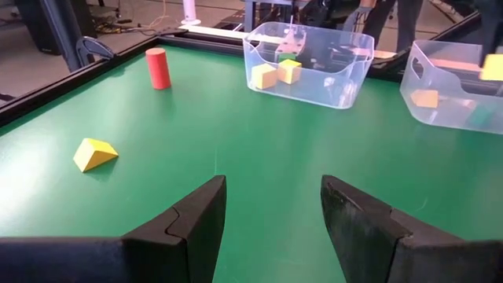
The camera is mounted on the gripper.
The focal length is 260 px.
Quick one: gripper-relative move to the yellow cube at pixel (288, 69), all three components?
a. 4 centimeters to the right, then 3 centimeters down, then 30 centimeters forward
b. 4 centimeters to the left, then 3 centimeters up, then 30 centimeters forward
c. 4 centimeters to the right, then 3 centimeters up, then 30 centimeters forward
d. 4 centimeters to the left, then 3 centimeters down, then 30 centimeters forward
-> c
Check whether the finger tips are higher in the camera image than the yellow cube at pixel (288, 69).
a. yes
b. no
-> b
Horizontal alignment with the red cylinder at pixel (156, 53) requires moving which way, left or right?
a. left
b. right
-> a
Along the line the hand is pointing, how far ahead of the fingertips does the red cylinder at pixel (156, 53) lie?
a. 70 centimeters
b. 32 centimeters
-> b
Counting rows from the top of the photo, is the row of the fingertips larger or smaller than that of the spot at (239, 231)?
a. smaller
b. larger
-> a
